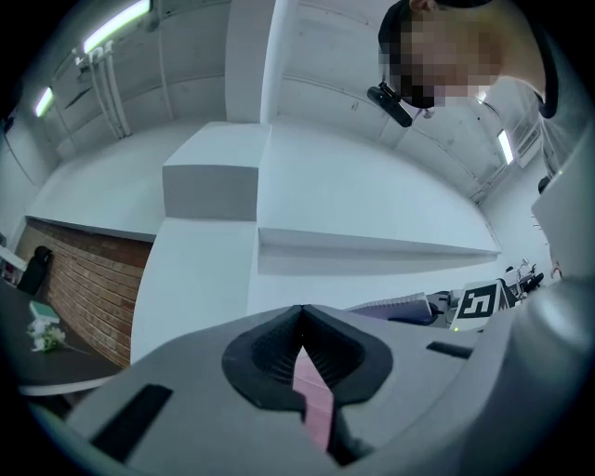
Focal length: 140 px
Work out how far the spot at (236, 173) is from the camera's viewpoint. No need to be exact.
46 cm.
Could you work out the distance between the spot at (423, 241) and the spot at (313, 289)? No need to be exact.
77 cm.
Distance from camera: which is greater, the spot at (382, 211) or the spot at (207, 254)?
The spot at (382, 211).
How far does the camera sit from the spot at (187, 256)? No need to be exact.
41 cm.
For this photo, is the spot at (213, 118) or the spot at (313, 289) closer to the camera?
The spot at (313, 289).
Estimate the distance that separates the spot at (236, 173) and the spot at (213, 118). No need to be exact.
159 cm.
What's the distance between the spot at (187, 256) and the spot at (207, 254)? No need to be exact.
8 cm.
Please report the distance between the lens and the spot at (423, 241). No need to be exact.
72 cm.
